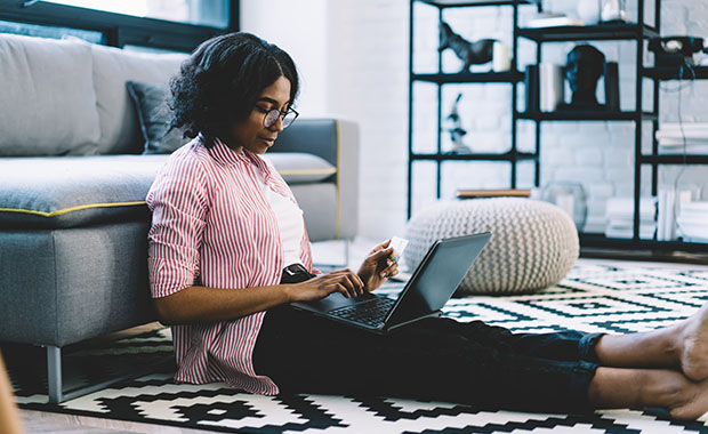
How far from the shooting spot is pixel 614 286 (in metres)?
3.19

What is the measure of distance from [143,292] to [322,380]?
0.41 m

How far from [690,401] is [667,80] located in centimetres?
298

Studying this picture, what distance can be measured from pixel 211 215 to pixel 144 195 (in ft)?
0.76

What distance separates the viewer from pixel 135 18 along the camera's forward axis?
4.00 m

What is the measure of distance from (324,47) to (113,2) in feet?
3.94

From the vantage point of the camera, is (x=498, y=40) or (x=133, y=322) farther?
(x=498, y=40)

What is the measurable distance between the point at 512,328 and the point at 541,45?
242 cm

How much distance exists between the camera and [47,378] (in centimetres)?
192

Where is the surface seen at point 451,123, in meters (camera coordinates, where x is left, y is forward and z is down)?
(-0.50, 4.73, -0.48)

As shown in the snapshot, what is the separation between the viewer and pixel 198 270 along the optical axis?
1.73 meters

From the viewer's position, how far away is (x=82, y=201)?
1678mm

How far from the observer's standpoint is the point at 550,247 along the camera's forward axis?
9.39 ft

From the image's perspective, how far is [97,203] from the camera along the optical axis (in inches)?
67.6

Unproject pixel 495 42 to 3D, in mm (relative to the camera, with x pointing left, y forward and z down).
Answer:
(-647, 4203, -799)

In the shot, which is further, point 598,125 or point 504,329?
point 598,125

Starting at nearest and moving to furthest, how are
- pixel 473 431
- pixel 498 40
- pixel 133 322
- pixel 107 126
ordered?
pixel 473 431 < pixel 133 322 < pixel 107 126 < pixel 498 40

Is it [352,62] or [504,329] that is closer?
[504,329]

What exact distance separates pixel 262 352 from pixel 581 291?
161cm

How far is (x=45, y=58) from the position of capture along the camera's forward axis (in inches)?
111

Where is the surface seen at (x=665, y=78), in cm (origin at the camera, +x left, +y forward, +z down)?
(-139, 409, -62)

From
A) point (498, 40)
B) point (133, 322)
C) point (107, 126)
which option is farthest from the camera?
point (498, 40)

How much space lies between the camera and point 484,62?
13.9ft
